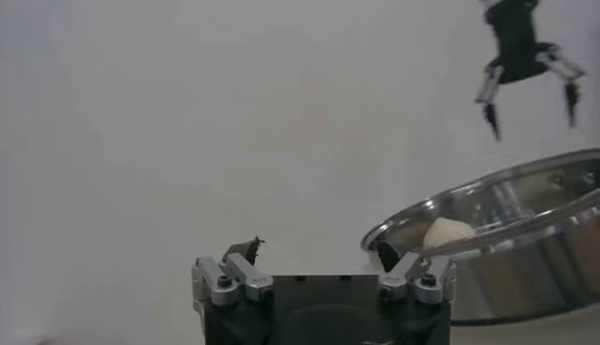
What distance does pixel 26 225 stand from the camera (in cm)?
61.2

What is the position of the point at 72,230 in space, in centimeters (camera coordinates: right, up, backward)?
(-46.2, -10.6, -62.2)

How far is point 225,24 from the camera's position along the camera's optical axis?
0.69 m

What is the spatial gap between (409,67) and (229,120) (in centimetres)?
44.4

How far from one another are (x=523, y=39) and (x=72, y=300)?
2.973ft

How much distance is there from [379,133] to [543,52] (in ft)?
1.10

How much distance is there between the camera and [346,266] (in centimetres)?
67.5

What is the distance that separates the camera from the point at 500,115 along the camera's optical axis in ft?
2.48

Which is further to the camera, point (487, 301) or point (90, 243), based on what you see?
point (90, 243)

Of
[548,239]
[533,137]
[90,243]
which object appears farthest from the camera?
[533,137]

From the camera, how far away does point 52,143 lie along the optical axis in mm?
626

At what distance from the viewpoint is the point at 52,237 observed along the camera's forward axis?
2.022 feet

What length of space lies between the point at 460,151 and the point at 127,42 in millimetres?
787

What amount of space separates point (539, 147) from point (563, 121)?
10.2 cm

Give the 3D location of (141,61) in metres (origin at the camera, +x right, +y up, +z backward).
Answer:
(-0.340, 0.248, -0.656)

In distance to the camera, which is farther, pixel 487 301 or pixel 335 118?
pixel 335 118

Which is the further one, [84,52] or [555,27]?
[555,27]

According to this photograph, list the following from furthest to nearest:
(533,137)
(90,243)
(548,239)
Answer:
(533,137)
(90,243)
(548,239)

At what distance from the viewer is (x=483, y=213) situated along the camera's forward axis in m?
0.46

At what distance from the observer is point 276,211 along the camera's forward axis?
66.8cm

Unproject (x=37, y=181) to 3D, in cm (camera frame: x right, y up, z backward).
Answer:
(-53.1, -0.8, -61.8)

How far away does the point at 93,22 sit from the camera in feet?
2.13

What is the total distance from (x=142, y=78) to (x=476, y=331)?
0.71 metres
